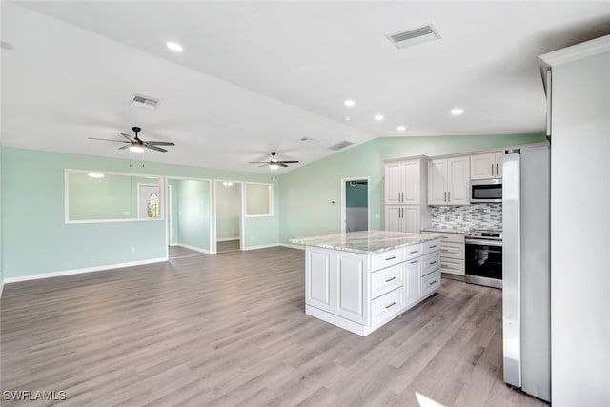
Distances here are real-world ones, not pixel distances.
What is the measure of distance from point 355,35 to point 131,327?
12.3 ft

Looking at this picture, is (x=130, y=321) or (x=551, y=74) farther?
(x=130, y=321)

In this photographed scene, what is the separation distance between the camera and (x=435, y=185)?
17.9 feet

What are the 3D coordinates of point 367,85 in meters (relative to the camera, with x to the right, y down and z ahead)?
(0.76, -1.44, 3.37)

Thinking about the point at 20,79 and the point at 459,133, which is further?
the point at 459,133

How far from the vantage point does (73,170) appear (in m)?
5.62

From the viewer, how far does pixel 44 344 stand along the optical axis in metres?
2.74

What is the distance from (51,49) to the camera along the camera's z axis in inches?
108

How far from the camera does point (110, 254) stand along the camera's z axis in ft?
19.7

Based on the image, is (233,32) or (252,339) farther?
(252,339)

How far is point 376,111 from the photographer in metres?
4.45

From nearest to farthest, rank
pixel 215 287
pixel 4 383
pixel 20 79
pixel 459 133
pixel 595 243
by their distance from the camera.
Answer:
pixel 595 243
pixel 4 383
pixel 20 79
pixel 215 287
pixel 459 133

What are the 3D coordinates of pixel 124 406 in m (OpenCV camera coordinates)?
(-1.22, 1.37, 1.87)

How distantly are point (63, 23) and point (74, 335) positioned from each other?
3036 millimetres

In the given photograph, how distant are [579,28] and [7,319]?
6286 mm

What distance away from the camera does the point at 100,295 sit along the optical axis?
4.20 meters

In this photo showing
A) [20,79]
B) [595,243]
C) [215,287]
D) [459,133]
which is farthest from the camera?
[459,133]

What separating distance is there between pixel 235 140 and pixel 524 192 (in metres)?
5.15

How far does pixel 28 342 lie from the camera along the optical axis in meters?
2.78

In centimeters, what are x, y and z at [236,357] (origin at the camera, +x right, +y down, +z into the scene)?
(-61, 139, 248)

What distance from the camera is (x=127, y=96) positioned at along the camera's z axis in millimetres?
3701

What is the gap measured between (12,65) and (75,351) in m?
3.00

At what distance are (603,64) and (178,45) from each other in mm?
3316
